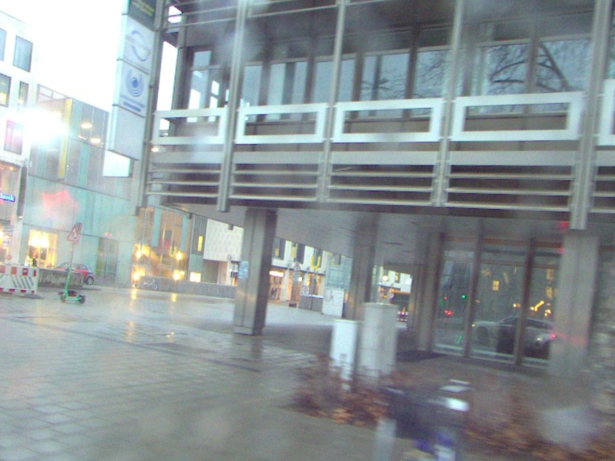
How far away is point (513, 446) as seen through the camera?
20.3 ft

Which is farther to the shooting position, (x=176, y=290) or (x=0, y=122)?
(x=176, y=290)

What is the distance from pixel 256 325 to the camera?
15.5 metres

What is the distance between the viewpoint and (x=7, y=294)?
73.9ft

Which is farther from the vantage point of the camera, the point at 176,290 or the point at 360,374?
the point at 176,290

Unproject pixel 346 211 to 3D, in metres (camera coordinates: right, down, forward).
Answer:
(0.86, -0.40, 14.27)

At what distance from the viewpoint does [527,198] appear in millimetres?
12620

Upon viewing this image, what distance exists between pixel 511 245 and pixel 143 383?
1102 cm

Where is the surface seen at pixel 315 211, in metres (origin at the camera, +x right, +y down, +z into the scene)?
(0.16, -0.41, 14.92)

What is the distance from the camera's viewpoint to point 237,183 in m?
15.1

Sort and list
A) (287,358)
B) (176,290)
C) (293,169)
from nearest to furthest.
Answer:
(287,358) → (293,169) → (176,290)

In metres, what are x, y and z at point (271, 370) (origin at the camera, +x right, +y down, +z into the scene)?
(-0.61, 2.26, 10.26)

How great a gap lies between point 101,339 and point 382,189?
622cm

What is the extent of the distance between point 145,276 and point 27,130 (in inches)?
677

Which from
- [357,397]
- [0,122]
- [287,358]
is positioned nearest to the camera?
[357,397]

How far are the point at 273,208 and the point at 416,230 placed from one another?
3.81 metres

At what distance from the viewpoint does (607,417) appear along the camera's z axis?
6.95 meters

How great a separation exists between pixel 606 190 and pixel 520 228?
6.91 ft

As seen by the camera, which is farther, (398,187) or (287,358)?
(398,187)

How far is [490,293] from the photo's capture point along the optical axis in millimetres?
21828

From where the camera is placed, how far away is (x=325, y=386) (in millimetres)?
7936

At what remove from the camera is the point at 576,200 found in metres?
12.2

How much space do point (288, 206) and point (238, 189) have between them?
1.53 meters
